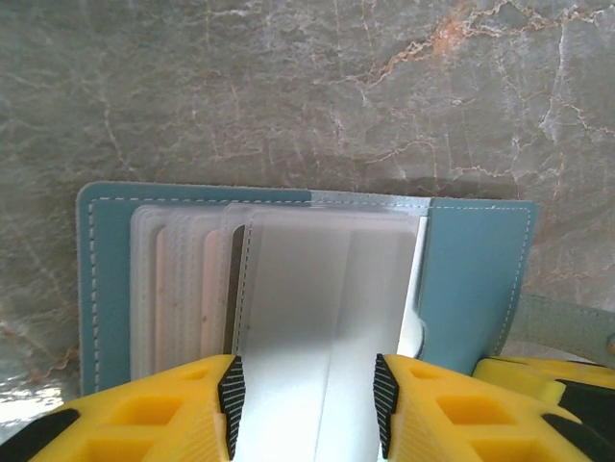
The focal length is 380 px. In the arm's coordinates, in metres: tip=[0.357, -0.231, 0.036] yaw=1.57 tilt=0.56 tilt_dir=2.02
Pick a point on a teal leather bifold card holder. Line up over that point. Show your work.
Teal leather bifold card holder: at (368, 255)
Going straight down, the gripper lands at: (283, 346)
Error right in the image ≈ 0.027 m
Error up in the image ≈ 0.023 m
Image right, in the arm's axes = (cos(yaw), sin(yaw)) = (cos(1.57), sin(1.57)) = (0.001, 1.000)
Image up, in the arm's axes = (-sin(yaw), cos(yaw)) = (-1.000, 0.001)
Move = error right · image right + error up · image up = 0.027 · (0.001, 1.000) + 0.023 · (-1.000, 0.001) = (-0.023, 0.027) m
New position = tip + move = (0.357, -0.231) + (-0.023, 0.027) = (0.334, -0.204) m
Length of the move = √((-0.023)² + 0.027²) = 0.035 m
Lined up to begin with (within 0.02 m)? 0.035 ≥ 0.02, so no
